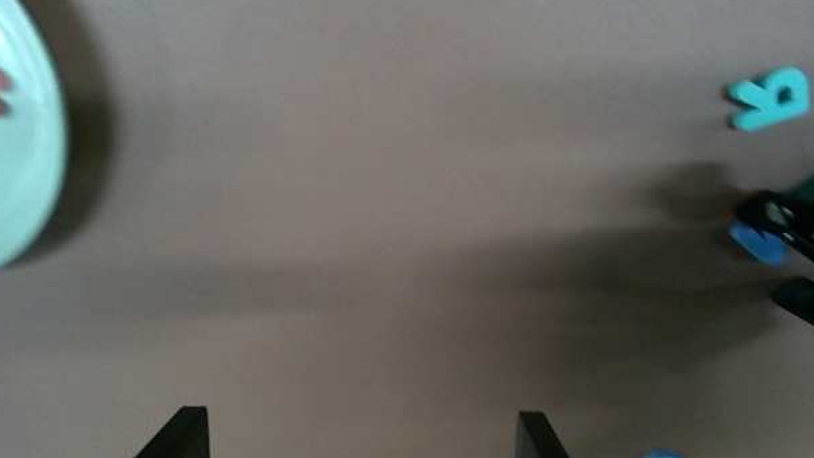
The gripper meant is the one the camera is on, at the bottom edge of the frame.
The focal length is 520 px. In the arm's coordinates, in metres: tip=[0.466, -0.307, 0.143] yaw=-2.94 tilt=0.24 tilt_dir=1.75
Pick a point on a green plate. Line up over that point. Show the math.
Green plate: pixel (12, 112)
Going straight down, the gripper lands at: (379, 262)
Gap right in the image ≈ -0.188 m
Gap up in the image ≈ 0.092 m
Image right, in the arm's axes = (cos(yaw), sin(yaw)) = (cos(-2.94), sin(-2.94)) = (-0.980, -0.200)
Image up, in the arm's axes = (-sin(yaw), cos(yaw)) = (0.200, -0.980)
Move = gap right * image right + gap up * image up = -0.188 * (-0.980, -0.200) + 0.092 * (0.200, -0.980) = (0.203, -0.053) m
New position = tip + move = (0.466, -0.307) + (0.203, -0.053) = (0.669, -0.360) m
Length of the move = sqrt(0.203^2 + (-0.053)^2) = 0.210 m
Lined up already (within 0.02 m)? 0.210 >= 0.02, so no
